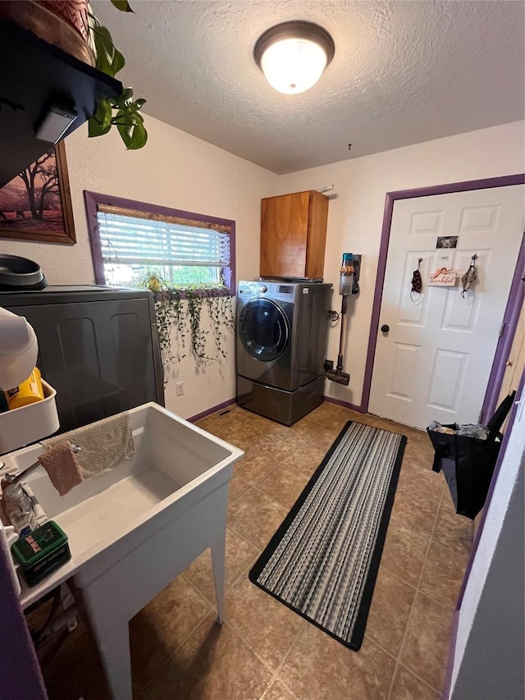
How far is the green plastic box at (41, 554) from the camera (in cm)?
55.4
